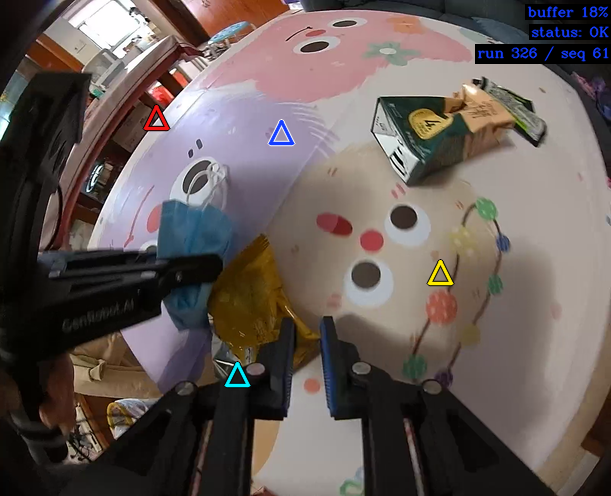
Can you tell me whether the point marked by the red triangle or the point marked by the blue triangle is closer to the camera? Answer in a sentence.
Of the point marked by the red triangle and the point marked by the blue triangle, the camera is closer to the point marked by the blue triangle.
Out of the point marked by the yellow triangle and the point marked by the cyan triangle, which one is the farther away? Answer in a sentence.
Comparing how far the point marked by the yellow triangle and the point marked by the cyan triangle are from the camera, the farther is the point marked by the yellow triangle.
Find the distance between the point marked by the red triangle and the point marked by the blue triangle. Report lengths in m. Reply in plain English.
Straight-line distance, the point marked by the red triangle to the point marked by the blue triangle: 1.691 metres.
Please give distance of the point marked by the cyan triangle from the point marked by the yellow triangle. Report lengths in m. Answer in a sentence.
The point marked by the yellow triangle lies at a distance from the point marked by the cyan triangle of about 0.120 metres.
